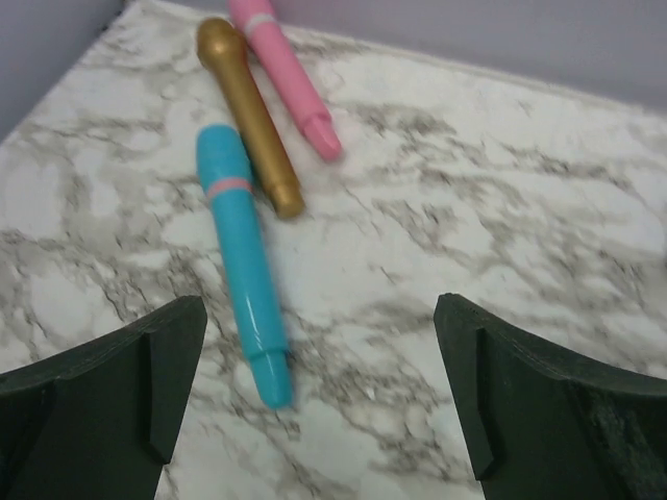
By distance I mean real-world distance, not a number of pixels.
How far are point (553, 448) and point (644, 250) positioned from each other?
29.6cm

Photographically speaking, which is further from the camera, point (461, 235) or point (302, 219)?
point (302, 219)

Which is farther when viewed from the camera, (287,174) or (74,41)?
(74,41)

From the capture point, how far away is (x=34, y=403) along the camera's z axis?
2.58 inches

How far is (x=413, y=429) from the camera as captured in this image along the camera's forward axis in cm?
26.8

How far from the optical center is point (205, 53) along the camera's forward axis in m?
0.395

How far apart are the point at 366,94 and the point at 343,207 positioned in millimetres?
127

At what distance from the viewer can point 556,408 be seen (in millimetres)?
69

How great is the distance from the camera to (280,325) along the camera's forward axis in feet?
0.940

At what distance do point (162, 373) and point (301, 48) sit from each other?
406 mm

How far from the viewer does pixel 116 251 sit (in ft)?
1.168

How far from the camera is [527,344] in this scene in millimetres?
93

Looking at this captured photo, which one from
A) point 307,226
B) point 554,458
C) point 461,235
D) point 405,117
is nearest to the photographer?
point 554,458

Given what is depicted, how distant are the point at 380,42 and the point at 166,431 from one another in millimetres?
418

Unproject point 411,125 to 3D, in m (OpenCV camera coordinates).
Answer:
(0.068, -0.115, 0.370)

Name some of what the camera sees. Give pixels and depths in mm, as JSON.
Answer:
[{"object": "blue microphone", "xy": [240, 260], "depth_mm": 299}]

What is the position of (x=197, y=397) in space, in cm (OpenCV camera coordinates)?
(-10.0, 10.5, 29.5)

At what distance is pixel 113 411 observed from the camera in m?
0.088
